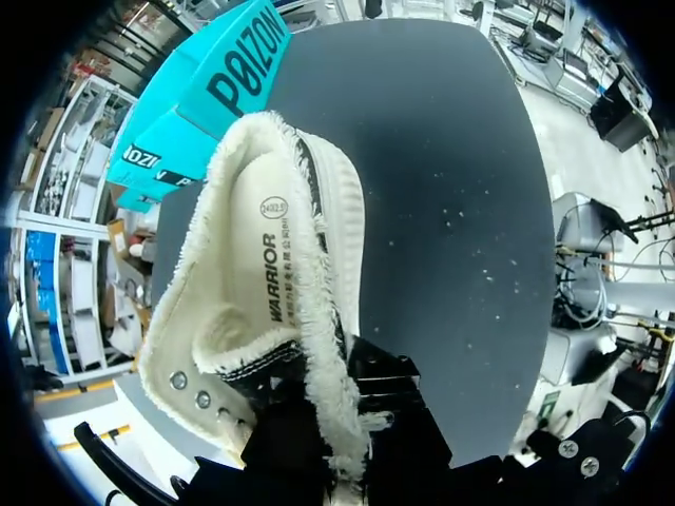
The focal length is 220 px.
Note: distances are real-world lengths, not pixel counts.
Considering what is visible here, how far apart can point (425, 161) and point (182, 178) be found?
0.38 meters

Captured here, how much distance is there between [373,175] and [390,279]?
0.12m

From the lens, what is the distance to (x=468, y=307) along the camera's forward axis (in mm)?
204

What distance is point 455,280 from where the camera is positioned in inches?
8.28

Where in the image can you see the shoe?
[269, 286]

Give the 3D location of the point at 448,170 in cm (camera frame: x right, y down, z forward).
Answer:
(11.9, -10.1, 21.9)

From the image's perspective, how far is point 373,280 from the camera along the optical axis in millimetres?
231

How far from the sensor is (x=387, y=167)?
0.776ft

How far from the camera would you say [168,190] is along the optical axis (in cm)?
32.7

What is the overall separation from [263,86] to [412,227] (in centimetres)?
33.0

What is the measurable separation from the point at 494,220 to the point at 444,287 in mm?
95

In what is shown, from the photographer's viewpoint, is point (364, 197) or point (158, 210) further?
point (158, 210)

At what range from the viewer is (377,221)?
0.772 feet

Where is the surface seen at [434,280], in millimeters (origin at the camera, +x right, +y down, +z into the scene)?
(93, 23, 216)

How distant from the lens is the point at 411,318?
0.22m

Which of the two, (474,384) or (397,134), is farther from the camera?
(397,134)

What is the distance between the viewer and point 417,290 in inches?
8.65
